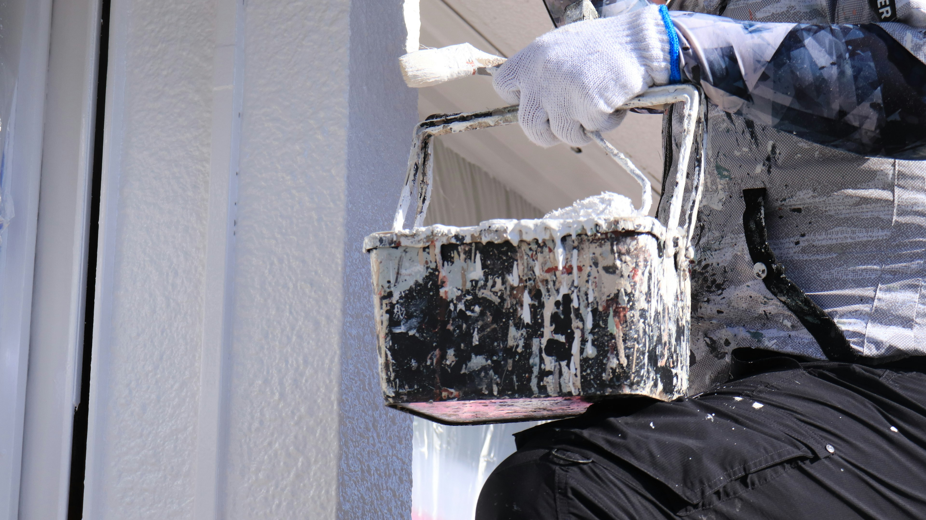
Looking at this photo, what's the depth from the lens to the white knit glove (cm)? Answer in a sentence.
The white knit glove sits 80.6 cm from the camera.
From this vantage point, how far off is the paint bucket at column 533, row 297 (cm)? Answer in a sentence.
From the lens, the paint bucket at column 533, row 297 is about 77.4 cm away.
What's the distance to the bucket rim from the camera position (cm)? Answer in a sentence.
The distance from the camera to the bucket rim comes out to 77.1 cm.
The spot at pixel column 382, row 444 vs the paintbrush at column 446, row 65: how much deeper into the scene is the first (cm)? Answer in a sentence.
Depth-wise, the spot at pixel column 382, row 444 exceeds the paintbrush at column 446, row 65 by 17.6 cm.
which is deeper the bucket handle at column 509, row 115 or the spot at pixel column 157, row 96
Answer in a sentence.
Between the bucket handle at column 509, row 115 and the spot at pixel column 157, row 96, the more distant from the lens is the spot at pixel column 157, row 96.
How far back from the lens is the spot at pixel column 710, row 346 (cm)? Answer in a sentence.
The camera is separated from the spot at pixel column 710, row 346 by 92.7 cm.
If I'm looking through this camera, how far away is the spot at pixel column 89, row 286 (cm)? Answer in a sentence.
From where the picture was taken, the spot at pixel column 89, row 286 is about 110.3 cm away.
